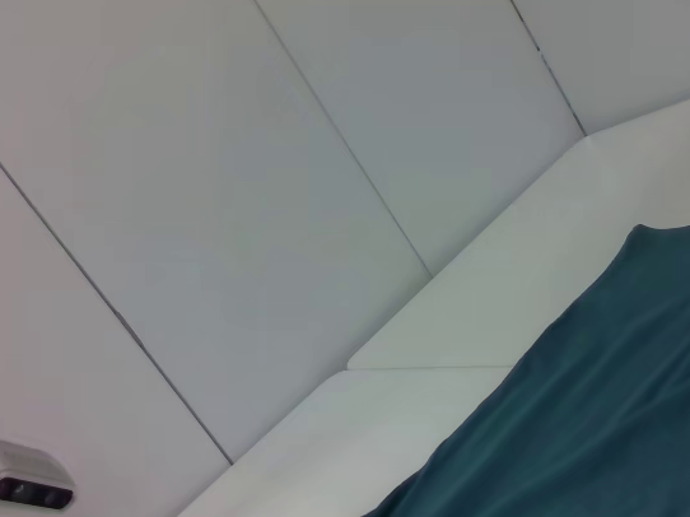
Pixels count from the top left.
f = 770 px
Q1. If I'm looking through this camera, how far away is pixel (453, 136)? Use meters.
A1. 1.120

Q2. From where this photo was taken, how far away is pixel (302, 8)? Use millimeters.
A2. 1007

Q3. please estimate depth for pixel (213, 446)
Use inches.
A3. 36.3

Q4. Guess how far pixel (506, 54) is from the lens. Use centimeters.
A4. 116.8

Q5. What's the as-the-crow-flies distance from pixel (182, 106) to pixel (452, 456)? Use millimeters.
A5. 539

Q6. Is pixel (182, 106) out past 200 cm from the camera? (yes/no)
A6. no

